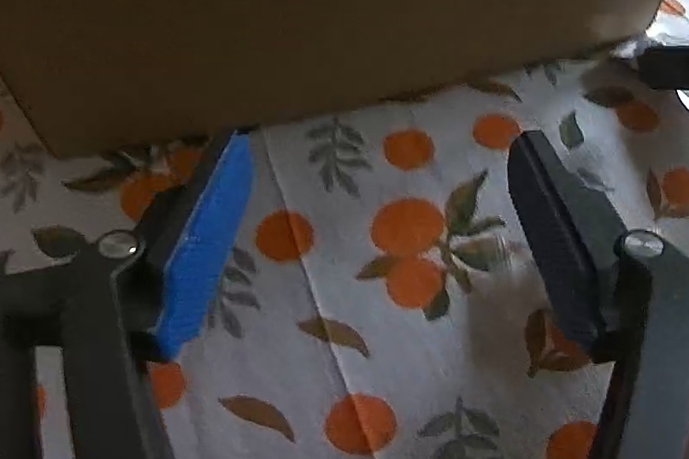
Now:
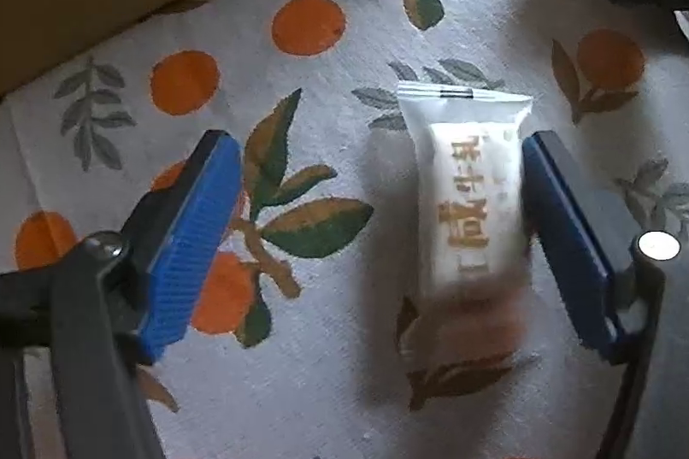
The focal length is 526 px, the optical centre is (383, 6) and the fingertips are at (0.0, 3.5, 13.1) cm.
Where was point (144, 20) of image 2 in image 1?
[379, 102]
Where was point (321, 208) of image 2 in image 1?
[492, 243]
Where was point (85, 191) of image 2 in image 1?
[326, 205]
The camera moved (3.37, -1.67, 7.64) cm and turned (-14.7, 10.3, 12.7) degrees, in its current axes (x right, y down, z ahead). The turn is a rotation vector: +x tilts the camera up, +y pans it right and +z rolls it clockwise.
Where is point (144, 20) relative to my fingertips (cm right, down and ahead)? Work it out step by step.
In image 1: (379, 102)
Lens distortion: too large to triangulate
Depth ~ 14.8 cm
Right of the camera ~ -7.3 cm
Down from the camera ~ 0.4 cm
From the fingertips = (right, down, depth) - fingertips = (-7.3, 0.4, 14.8) - (0.0, 3.5, 13.1) = (-7.3, -3.1, 1.7) cm
Between the fingers? no
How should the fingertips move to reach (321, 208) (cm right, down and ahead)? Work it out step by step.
In image 1: (492, 243)
Lens distortion: too large to triangulate
Depth ~ 11.6 cm
Right of the camera ~ -1.4 cm
Down from the camera ~ 4.7 cm
From the fingertips = (right, down, depth) - fingertips = (-1.4, 4.7, 11.6) - (0.0, 3.5, 13.1) = (-1.4, 1.2, -1.5) cm
Between the fingers? yes
